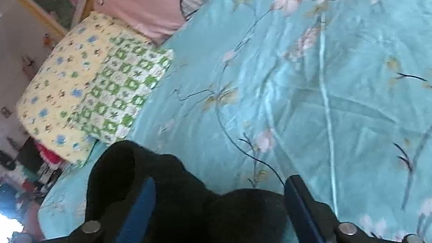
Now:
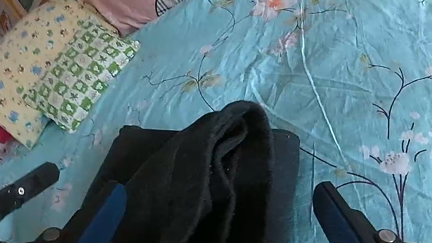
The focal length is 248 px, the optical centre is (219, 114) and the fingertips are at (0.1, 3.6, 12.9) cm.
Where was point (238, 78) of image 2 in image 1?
[254, 93]
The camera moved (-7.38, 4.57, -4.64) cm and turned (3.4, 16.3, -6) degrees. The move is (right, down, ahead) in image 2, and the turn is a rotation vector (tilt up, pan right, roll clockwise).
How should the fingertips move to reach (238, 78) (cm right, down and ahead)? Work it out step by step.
Match in image 1: (254, 93)
Lens distortion: small
Corrected for the turn = (254, 93) rotated by (-3.4, -16.3, 6) degrees = (184, 108)
Shift in x = 184 - 238 = -54 px
Pixels from centre = 184 - 219 = -35 px
Depth = (focal length * move right - pixels from centre * move ahead) / shift = (248 * (-7.38) - (-35) * (-4.64)) / (-54) = (-1830.24 - 162.4) / (-54) = -1992.64 / (-54) = 36.9 cm
Right of the camera = (x - centre x) * depth / focal length = (238 - 219) * 36.9 / 248 = 2.8 cm
Down from the camera = (y - centre y) * depth / focal length = (78 - 114) * 36.9 / 248 = -5.4 cm
Offset = (right, down, depth) - fingertips = (2.8, -5.4, 36.9) - (0.1, 3.6, 12.9) = (2.7, -9.0, 24.0) cm
Between the fingers? no
